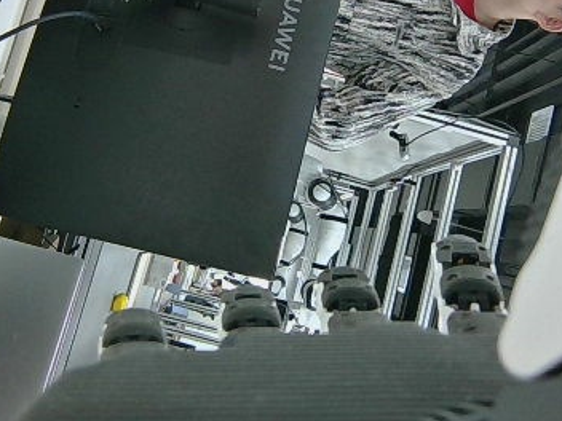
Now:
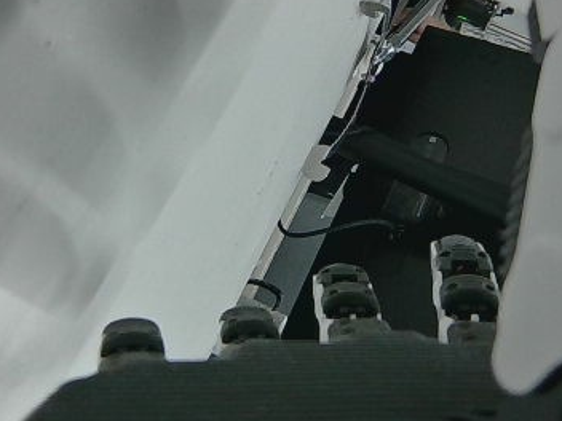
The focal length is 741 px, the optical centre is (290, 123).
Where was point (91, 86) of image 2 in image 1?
out of view
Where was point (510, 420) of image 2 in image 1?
on the gripper
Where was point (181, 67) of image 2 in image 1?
out of view
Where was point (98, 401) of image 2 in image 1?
on the gripper
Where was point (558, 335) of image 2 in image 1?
on the gripper
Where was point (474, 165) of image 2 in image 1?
out of view
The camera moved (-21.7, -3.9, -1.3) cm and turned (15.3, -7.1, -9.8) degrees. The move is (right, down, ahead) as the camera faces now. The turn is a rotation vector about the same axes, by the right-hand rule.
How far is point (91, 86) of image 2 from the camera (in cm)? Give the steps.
Same point in image 1: out of view, so can't triangulate
Depth ≈ 20.1 cm
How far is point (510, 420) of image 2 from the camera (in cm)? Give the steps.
Same point in image 1: it moves with the camera, so can't triangulate
Depth ≈ 8.6 cm
